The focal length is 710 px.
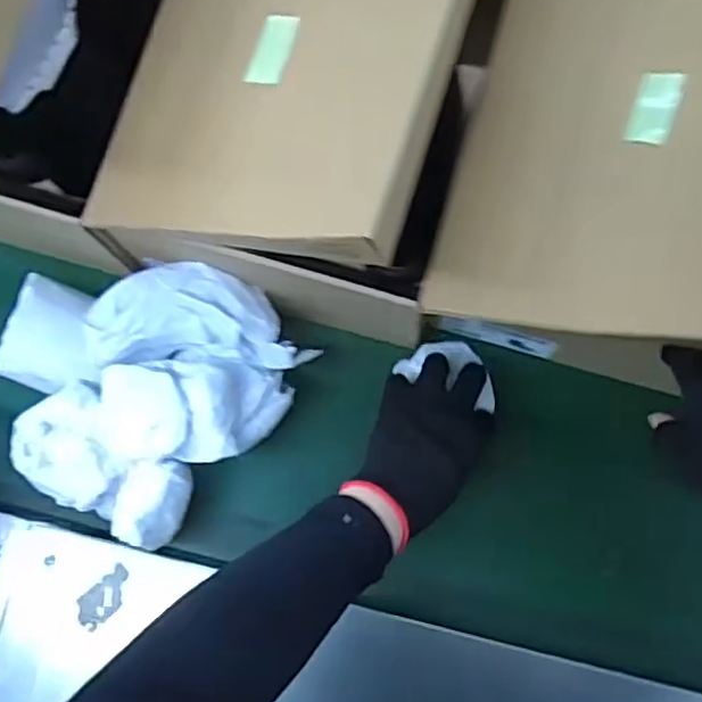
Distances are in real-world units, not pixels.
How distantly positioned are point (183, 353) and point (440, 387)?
216 millimetres

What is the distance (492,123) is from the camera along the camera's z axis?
53.2 cm

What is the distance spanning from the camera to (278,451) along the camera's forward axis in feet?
2.116

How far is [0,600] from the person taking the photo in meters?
0.583

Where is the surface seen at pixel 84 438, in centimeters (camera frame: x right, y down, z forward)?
(-20.9, 7.3, 57.7)

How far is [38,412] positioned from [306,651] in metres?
0.329

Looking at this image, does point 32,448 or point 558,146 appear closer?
point 558,146

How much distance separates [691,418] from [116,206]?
432mm

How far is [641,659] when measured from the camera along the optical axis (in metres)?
0.576

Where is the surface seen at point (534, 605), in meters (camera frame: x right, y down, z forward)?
(0.175, 0.243, 0.634)

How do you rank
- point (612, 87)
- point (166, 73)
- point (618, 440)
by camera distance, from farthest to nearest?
point (618, 440)
point (166, 73)
point (612, 87)

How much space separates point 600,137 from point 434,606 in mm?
438

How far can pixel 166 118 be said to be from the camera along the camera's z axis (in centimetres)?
55.6

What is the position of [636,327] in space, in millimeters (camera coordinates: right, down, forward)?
(189, -15, 456)

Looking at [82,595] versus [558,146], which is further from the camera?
[82,595]

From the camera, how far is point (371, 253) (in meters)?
0.422

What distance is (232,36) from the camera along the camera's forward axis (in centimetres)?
55.0

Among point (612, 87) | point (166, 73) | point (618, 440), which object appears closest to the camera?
point (612, 87)

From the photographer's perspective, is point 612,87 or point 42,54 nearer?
point 612,87

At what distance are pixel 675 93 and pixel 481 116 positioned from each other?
0.133 meters

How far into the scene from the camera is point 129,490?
1.797 ft

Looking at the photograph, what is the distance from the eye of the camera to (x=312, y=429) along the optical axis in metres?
0.648

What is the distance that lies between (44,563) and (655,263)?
525mm
